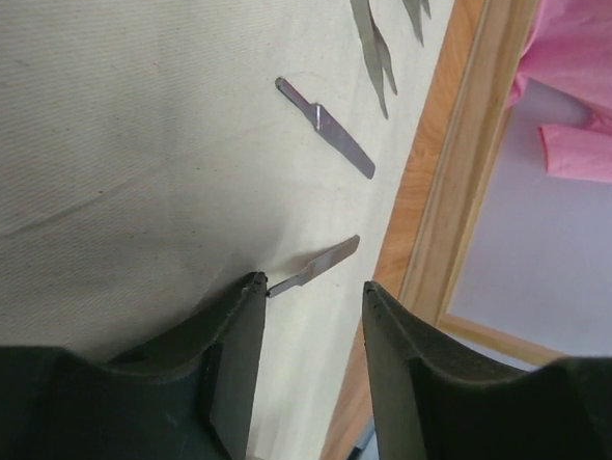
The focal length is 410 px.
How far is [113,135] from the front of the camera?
0.081 meters

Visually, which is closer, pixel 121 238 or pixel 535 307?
pixel 121 238

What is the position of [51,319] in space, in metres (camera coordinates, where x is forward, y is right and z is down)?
(0.080, -0.050, 0.018)

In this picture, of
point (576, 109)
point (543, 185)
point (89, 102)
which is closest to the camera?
point (89, 102)

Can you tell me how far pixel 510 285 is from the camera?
65.7cm

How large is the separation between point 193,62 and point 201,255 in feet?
0.170

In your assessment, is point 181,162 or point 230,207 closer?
point 181,162

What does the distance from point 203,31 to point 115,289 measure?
62 millimetres

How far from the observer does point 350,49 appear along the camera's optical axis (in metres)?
0.166

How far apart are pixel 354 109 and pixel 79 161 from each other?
136mm

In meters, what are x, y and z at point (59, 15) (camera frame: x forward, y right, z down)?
(0.066, -0.040, -0.035)

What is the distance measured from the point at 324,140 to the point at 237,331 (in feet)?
0.301

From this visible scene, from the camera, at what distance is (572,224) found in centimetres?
61.7

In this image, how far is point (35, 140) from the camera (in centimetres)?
6.8

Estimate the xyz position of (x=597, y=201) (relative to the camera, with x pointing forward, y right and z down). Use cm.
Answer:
(60.2, 44.5, -4.3)

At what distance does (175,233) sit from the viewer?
105mm

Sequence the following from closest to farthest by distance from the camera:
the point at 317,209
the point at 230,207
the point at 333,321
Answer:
the point at 230,207 < the point at 317,209 < the point at 333,321

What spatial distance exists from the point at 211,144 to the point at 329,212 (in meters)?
0.097

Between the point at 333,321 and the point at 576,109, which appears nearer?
the point at 333,321

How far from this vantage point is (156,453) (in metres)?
0.061

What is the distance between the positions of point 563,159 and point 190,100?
0.605 m

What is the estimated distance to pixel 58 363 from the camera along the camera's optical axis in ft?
0.132

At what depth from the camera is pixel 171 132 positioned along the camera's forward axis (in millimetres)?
94
